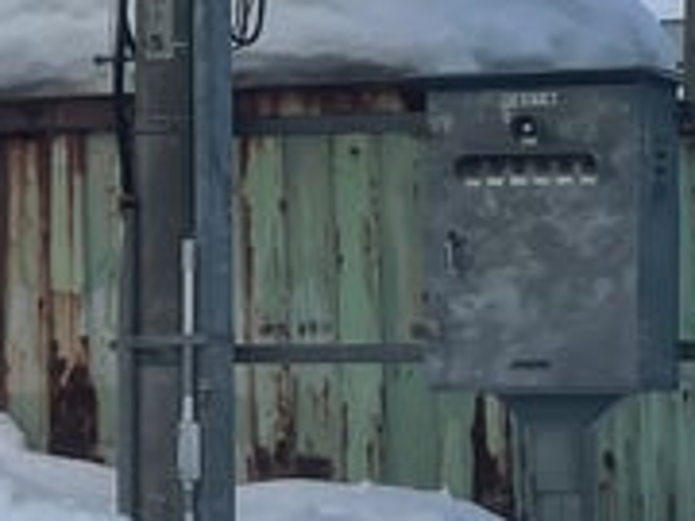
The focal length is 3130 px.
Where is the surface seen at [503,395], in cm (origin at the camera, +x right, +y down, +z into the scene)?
(41, 35, 818)

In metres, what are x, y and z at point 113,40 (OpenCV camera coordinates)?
(-0.71, -0.67, 9.44)

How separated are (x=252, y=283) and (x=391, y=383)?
0.58 m

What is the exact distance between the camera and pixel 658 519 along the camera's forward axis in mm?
10883

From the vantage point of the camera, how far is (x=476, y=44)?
1037cm

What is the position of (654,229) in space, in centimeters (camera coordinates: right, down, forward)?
(80, -8, 819)

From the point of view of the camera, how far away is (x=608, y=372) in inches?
316

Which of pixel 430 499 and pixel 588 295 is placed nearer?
pixel 588 295

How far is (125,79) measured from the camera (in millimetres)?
9772

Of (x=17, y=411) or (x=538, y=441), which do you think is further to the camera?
(x=17, y=411)

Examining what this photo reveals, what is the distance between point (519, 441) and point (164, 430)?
1.89 metres

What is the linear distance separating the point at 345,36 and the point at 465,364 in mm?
2322

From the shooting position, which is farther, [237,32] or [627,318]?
[237,32]

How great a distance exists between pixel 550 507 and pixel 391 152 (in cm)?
249

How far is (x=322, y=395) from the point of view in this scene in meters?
10.5

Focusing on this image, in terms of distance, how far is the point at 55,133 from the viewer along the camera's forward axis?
421 inches

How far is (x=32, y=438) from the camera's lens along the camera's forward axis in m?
10.7

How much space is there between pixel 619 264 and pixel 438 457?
8.20 feet

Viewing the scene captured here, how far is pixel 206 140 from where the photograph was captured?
28.8 feet

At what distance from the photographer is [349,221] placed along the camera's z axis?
34.3ft

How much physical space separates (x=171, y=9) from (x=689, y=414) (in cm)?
316
